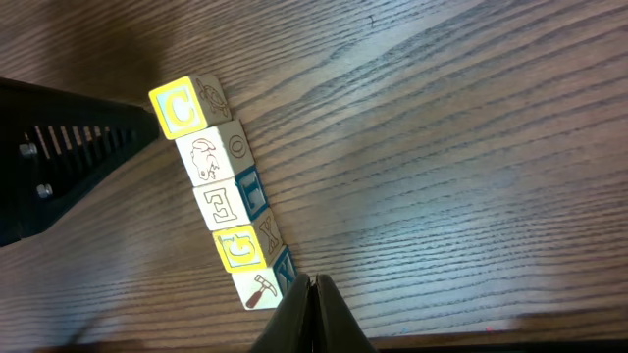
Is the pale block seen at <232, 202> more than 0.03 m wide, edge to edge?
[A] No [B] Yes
B

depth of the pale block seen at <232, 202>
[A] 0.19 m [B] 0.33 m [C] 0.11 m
A

